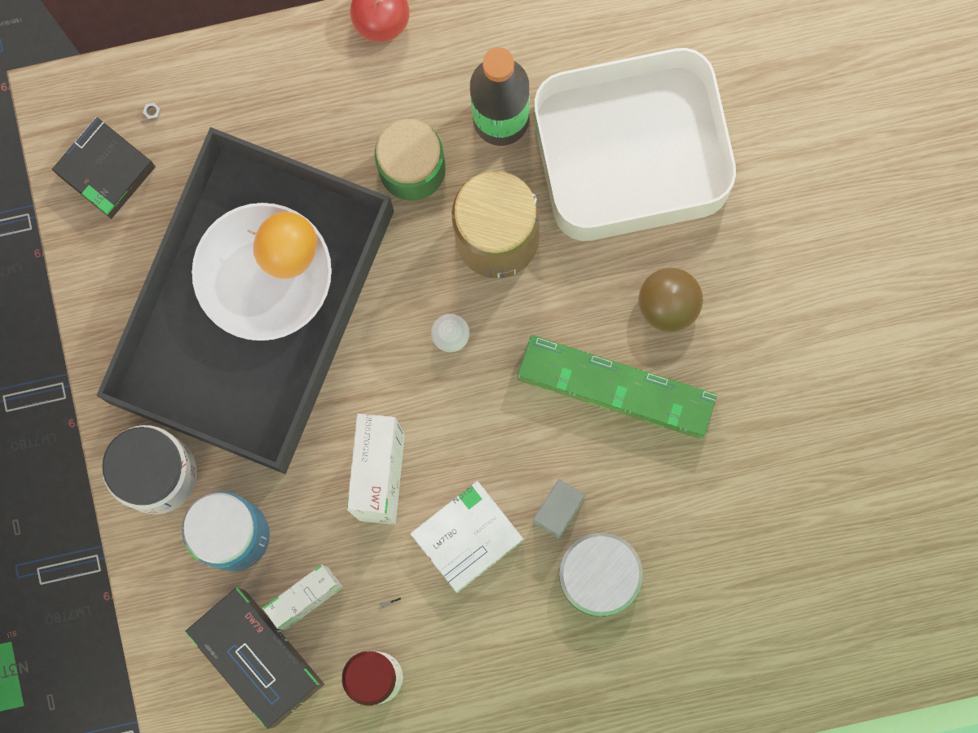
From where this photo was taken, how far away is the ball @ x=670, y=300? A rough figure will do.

2.4 m

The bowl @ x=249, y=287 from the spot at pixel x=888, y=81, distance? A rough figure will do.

0.7 m

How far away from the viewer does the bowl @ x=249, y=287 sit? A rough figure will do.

2.5 m

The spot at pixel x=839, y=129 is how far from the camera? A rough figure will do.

2.5 m

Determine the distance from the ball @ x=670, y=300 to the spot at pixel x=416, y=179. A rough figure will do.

0.3 m

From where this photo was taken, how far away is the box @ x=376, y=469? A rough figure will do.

2.3 m

